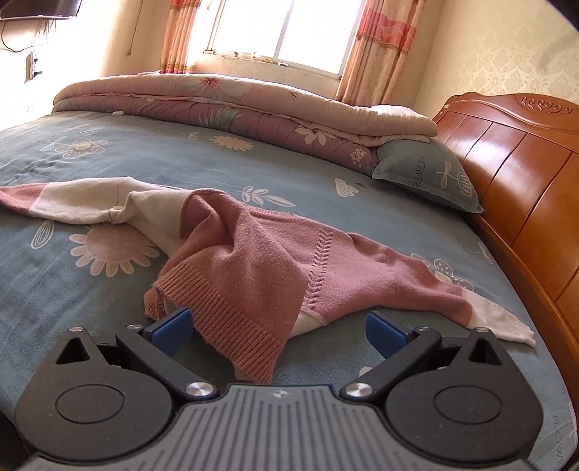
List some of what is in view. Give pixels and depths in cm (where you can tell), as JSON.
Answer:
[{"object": "pink-and-cream knitted sweater", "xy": [253, 242], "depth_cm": 26.0}, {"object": "folded floral quilt", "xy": [224, 105], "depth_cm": 90.6}, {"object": "wooden headboard", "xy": [513, 152]}, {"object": "blue flower-printed bed sheet", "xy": [163, 163], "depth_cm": 57.0}]

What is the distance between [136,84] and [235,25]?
1.846 m

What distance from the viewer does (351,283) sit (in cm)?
34.4

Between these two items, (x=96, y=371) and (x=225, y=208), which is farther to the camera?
(x=225, y=208)

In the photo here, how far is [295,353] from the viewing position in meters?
0.267

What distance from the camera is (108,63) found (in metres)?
1.614

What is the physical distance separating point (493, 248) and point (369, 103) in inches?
75.71

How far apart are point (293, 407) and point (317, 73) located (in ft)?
8.710

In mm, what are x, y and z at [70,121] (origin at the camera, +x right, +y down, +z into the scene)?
(-843, -513, 746)

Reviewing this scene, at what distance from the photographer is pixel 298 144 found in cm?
91.8

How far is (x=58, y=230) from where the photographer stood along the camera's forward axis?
0.303 metres

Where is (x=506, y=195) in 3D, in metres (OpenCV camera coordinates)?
(0.760, -0.179, 0.652)

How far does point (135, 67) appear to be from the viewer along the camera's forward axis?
193.9cm

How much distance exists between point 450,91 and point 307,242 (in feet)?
6.218

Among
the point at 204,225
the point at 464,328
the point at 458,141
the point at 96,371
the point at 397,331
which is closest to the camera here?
the point at 96,371

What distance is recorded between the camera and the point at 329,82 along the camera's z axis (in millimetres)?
2103

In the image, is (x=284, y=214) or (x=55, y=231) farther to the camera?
(x=284, y=214)

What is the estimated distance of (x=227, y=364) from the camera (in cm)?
23.7
